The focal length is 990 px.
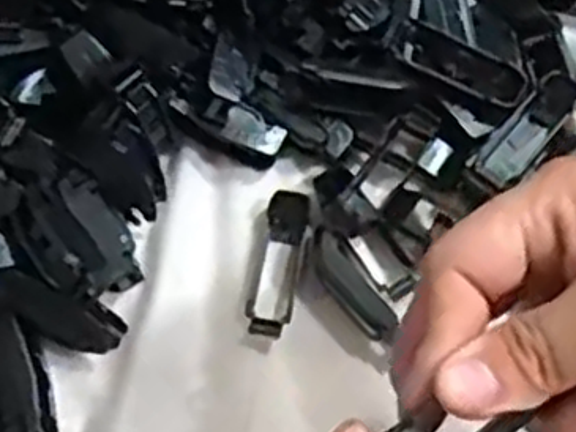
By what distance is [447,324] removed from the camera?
0.808ft

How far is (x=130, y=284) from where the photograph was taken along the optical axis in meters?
0.379

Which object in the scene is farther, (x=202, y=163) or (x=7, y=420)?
(x=202, y=163)

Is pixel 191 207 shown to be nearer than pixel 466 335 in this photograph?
No

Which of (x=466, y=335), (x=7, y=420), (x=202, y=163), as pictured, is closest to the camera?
(x=466, y=335)

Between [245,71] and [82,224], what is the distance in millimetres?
84

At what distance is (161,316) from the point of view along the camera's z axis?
378mm

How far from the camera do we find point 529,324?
23.5 centimetres

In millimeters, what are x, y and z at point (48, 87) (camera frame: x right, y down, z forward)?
(-89, -48, 372)

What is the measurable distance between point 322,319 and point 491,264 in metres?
0.137

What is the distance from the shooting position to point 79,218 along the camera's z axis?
37.4 cm

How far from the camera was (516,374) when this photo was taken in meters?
0.233

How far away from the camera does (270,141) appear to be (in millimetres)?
386

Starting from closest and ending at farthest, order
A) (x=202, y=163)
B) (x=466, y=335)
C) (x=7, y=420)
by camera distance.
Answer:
(x=466, y=335) < (x=7, y=420) < (x=202, y=163)

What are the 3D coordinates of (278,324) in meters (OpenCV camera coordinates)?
(-0.003, 0.040, 0.367)

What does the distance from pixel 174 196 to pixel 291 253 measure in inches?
2.01

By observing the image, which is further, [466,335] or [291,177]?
[291,177]

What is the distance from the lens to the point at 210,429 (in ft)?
1.195

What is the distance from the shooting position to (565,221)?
0.242 metres

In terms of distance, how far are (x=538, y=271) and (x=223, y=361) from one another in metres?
0.156

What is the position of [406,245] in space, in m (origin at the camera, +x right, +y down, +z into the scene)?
(0.045, 0.011, 0.375)

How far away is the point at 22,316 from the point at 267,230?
0.095 m

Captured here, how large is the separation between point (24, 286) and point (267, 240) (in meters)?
0.091
